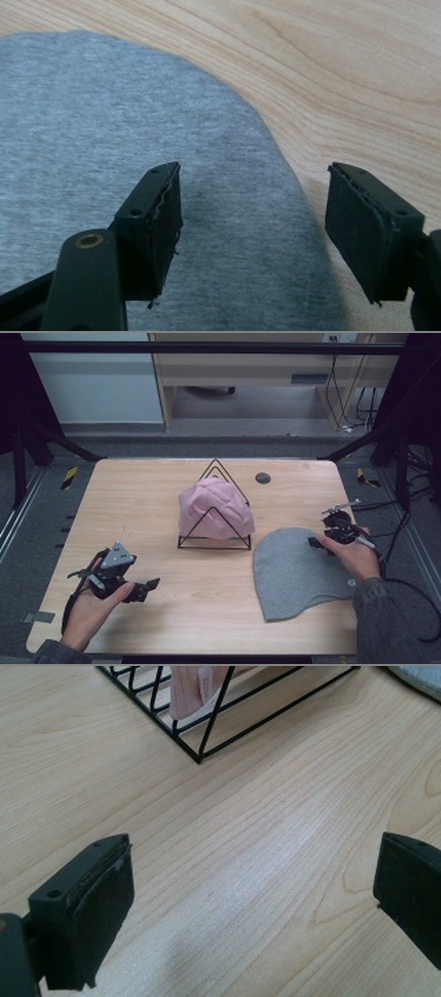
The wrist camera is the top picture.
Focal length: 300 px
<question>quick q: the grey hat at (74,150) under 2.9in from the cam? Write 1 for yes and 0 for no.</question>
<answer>0</answer>
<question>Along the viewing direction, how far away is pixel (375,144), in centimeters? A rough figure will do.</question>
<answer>around 12cm</answer>
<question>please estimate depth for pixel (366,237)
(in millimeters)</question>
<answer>around 74mm</answer>
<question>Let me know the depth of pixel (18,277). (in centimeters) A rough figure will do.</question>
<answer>around 11cm</answer>
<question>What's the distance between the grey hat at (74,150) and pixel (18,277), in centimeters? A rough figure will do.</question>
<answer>around 5cm</answer>
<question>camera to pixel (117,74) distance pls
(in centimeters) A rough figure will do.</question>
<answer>around 13cm</answer>
